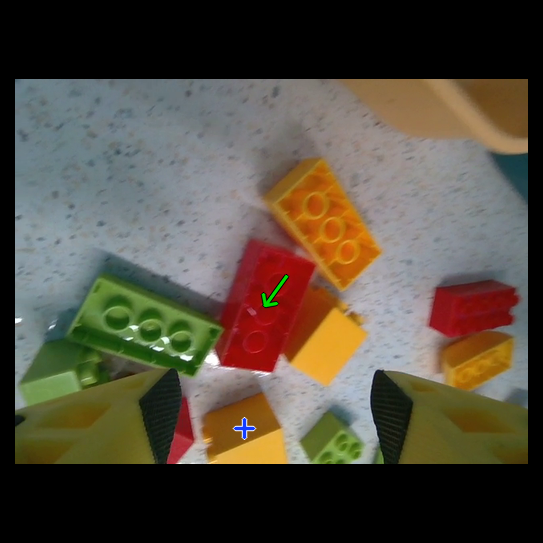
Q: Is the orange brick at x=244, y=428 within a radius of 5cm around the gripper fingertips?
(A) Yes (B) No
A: B
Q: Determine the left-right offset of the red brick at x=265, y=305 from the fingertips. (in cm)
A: 0.5cm to the left.
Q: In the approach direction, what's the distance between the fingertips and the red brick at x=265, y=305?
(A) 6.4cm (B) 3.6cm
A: A
